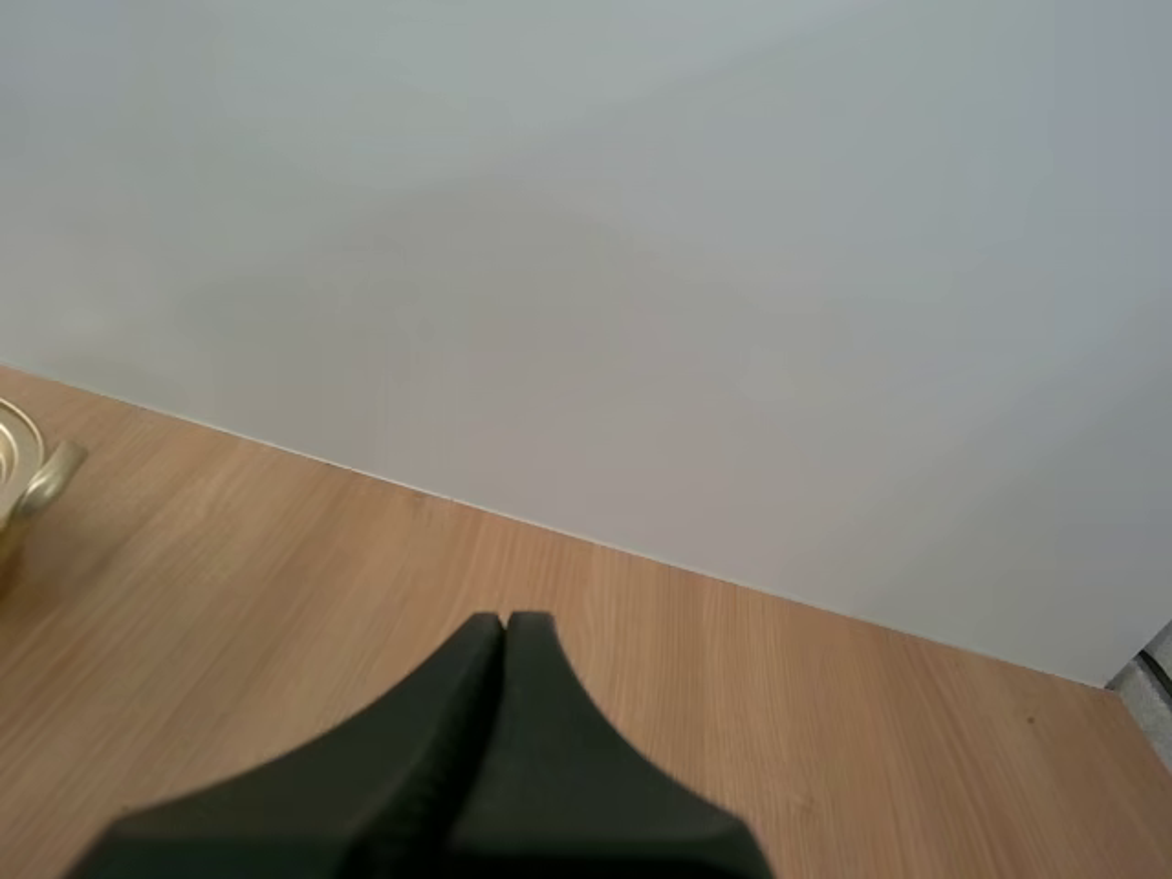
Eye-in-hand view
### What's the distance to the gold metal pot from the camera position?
It's 13.0 inches away.

